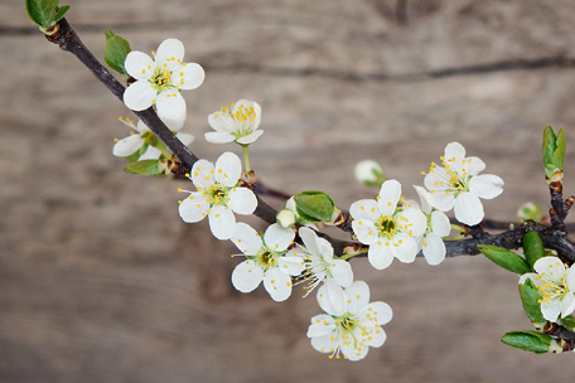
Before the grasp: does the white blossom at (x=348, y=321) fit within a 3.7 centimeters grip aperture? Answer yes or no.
yes
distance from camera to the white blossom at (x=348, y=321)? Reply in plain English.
Maybe 24.8 centimeters.
